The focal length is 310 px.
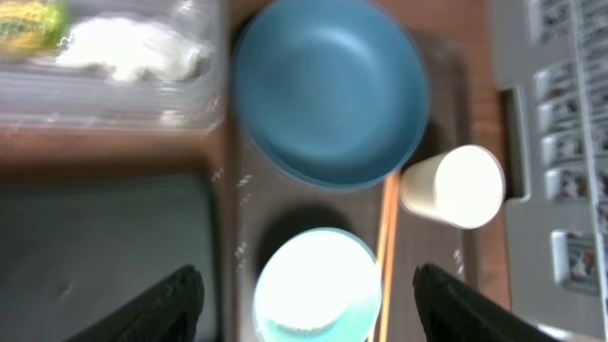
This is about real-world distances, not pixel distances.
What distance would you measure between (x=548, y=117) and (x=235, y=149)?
0.361 m

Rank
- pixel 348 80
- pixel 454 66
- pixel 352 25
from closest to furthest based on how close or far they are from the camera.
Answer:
pixel 352 25
pixel 348 80
pixel 454 66

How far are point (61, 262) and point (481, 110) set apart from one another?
1.633ft

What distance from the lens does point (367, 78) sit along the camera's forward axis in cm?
35.8

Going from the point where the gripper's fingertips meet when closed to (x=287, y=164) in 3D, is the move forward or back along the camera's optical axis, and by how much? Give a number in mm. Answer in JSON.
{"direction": "forward", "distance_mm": 209}

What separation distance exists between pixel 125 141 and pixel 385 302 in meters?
0.318

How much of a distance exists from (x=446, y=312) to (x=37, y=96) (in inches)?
13.90

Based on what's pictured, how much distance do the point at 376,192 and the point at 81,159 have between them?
0.299m

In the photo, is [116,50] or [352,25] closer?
[116,50]

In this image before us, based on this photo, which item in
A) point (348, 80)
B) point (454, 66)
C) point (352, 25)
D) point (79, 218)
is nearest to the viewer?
point (79, 218)

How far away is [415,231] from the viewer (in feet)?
1.198

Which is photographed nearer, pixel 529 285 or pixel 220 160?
pixel 220 160

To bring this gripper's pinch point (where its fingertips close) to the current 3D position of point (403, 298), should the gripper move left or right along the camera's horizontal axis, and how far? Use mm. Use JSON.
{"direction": "right", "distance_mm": 28}

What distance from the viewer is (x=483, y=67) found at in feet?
1.373

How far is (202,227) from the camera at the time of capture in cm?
30.0

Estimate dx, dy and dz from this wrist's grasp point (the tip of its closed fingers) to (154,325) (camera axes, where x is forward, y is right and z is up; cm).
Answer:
(-3.3, -3.0, 0.3)

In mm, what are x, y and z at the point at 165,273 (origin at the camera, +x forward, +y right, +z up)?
(288, -132, -95)

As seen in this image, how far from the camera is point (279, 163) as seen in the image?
28.9 cm

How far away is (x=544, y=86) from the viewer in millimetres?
359

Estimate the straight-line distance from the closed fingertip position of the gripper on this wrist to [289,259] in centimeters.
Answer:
22.4

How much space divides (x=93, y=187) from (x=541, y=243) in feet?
1.581

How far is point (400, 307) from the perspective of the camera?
34.7 centimetres

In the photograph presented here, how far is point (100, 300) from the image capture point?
0.271 metres

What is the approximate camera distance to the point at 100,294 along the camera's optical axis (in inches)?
10.70

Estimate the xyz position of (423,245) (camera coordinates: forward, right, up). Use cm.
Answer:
(36.6, 13.9, -8.8)

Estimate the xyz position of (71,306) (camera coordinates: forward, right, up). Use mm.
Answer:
(265, -204, -117)

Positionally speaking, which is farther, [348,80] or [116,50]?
[348,80]
